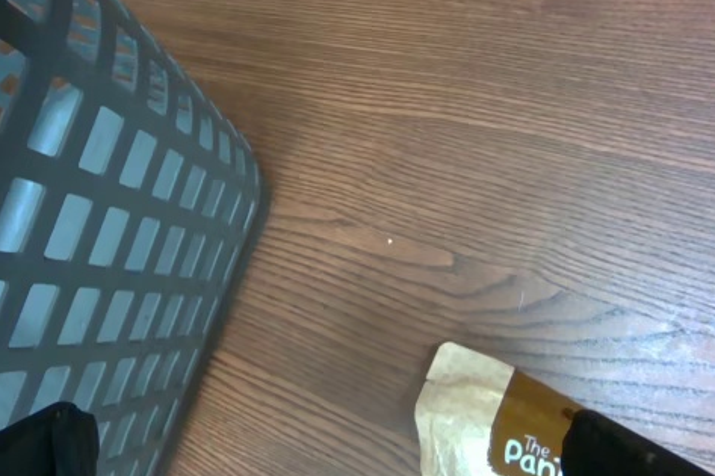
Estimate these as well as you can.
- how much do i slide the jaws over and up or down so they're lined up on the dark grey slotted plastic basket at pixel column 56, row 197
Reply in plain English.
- Aligning the claw with the dark grey slotted plastic basket at pixel column 56, row 197 in the tool frame takes 96 mm to the left and 15 mm up.
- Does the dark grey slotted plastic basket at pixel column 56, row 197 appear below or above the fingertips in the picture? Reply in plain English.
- In the picture, the dark grey slotted plastic basket at pixel column 56, row 197 is above the fingertips.
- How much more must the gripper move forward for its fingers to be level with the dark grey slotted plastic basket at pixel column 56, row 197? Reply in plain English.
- Only counting the approach direction, the dark grey slotted plastic basket at pixel column 56, row 197 is forward of the fingertip plane by 97 mm.
